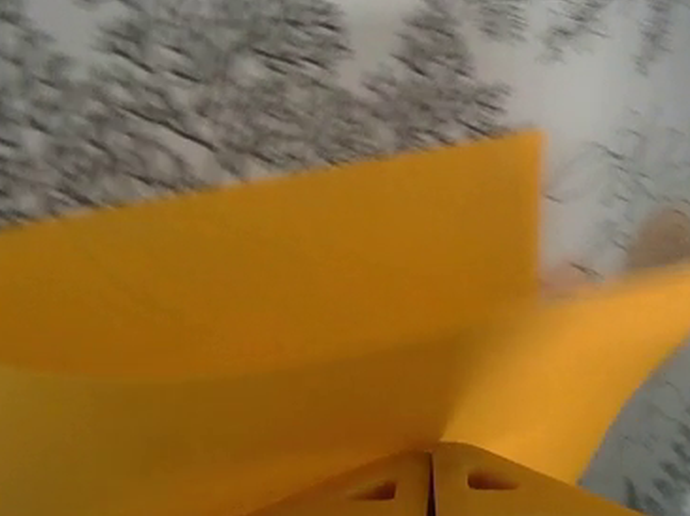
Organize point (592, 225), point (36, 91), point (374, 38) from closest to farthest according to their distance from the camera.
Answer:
point (36, 91) < point (374, 38) < point (592, 225)

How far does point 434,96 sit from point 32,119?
5.4cm

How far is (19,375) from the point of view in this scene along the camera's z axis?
2.87 inches

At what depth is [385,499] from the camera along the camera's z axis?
3.05 inches

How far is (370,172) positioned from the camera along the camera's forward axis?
0.323ft

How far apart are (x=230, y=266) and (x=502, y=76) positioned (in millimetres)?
54

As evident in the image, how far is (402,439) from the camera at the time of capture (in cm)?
10.3

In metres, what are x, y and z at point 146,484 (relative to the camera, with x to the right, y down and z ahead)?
(-0.021, 0.024, 0.083)

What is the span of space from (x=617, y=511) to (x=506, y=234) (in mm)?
55

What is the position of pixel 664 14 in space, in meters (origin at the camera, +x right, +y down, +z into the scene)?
(0.065, -0.049, 0.142)

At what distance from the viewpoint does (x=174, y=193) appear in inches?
3.21

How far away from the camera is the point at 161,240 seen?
0.081 m

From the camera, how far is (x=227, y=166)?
8.5cm

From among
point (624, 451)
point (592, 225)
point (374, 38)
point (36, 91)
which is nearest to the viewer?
point (36, 91)

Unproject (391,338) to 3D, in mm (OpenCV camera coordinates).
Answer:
(7, 11, 105)

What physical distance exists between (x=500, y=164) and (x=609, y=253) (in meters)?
0.043

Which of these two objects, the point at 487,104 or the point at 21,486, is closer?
the point at 21,486

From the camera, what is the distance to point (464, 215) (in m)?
0.111

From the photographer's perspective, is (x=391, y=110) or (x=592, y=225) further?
(x=592, y=225)

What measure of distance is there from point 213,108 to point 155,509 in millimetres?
44

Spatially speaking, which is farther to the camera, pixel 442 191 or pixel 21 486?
pixel 442 191

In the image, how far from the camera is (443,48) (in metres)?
0.103

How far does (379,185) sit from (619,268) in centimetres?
7.3
